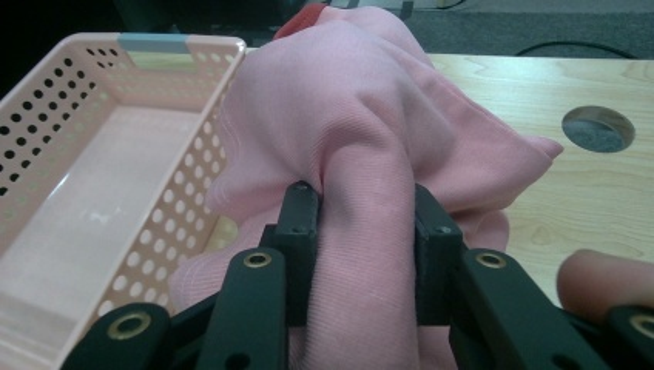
Query: What's the range from the camera to the basket at (99, 191) (centimetres)? Answer in a sentence.
Result: The camera is 32.8 cm from the basket at (99, 191).
Query: Out of the surface at (608, 17) and the surface at (409, 284), which is closer in? Answer in a sentence.
Result: That's the surface at (409, 284).
Query: Tell me the distance from the camera to the surface at (192, 53). [centimetres] Answer in a sentence.
Result: The depth is 30.1 cm.
Query: Please report the distance between the lens and the surface at (199, 164). [centimetres] Answer in a sentence.
Result: It's about 25.0 cm away.
